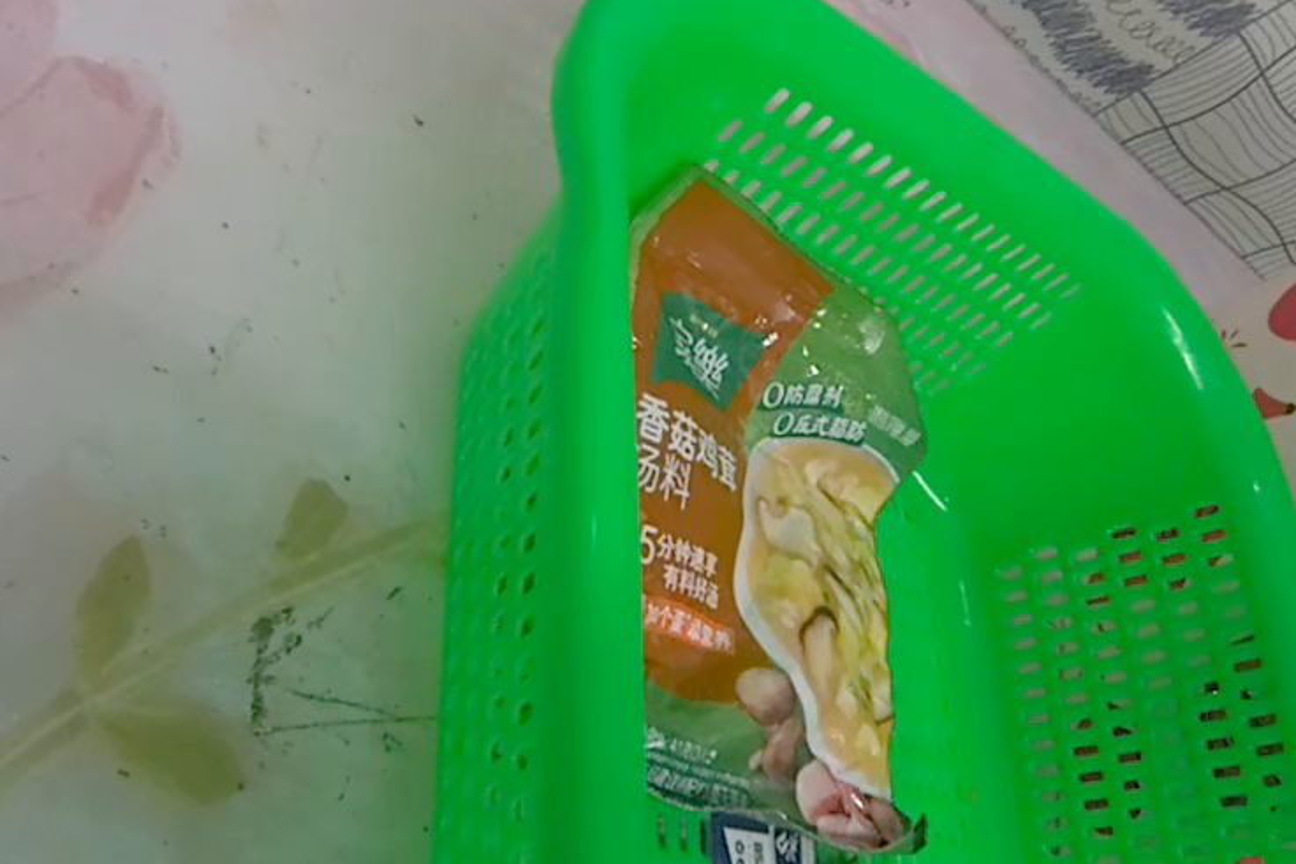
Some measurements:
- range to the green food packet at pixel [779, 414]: 33.0 centimetres
